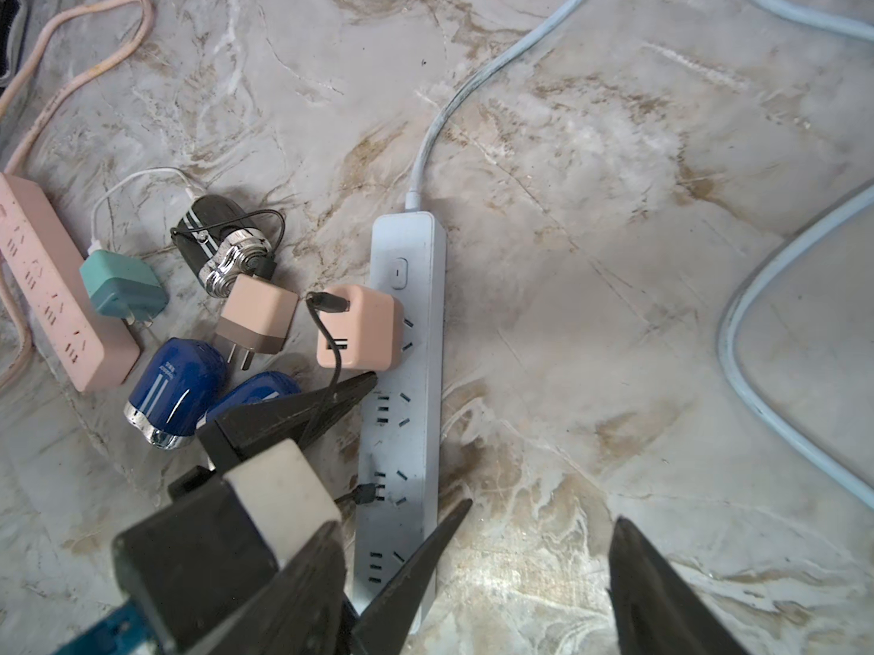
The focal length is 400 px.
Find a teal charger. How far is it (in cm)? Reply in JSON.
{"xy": [124, 286], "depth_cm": 30.4}
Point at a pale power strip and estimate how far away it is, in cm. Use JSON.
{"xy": [409, 442], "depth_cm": 23.9}
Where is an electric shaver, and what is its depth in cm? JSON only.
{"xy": [221, 248], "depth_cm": 28.3}
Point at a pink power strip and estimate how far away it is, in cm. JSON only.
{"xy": [53, 295], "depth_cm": 32.7}
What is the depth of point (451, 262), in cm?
27.2
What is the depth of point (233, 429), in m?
0.18
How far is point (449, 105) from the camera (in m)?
0.28
